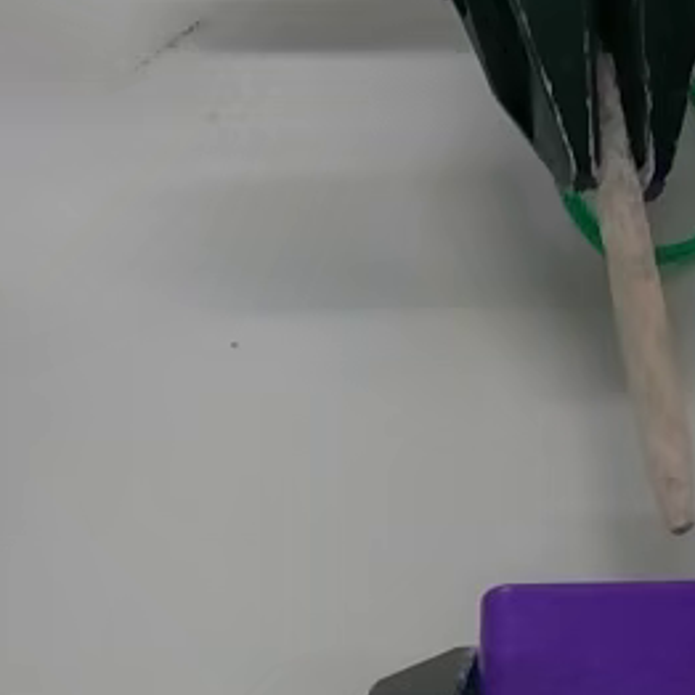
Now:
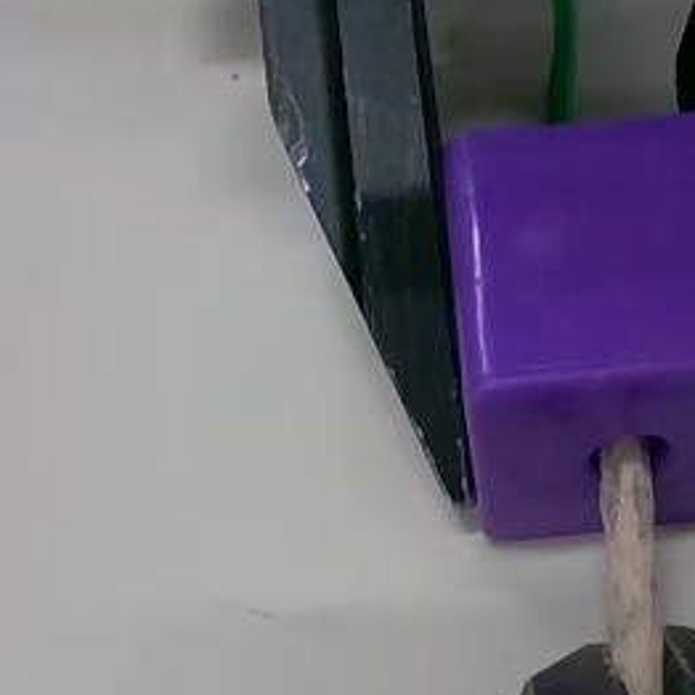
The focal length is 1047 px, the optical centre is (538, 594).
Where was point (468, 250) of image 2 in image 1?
moved
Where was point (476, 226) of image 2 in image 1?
moved
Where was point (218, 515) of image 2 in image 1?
out of view
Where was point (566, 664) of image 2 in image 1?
on the gripper
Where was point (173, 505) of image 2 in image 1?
out of view
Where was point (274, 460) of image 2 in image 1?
out of view
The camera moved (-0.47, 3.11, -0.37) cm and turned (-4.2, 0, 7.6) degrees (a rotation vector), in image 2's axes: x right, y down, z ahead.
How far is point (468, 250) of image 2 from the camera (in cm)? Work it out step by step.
Match in image 1: it moved, so can't triangulate
Depth ≈ 9.4 cm
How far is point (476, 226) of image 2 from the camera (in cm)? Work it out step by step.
Match in image 1: it moved, so can't triangulate
Depth ≈ 9.5 cm
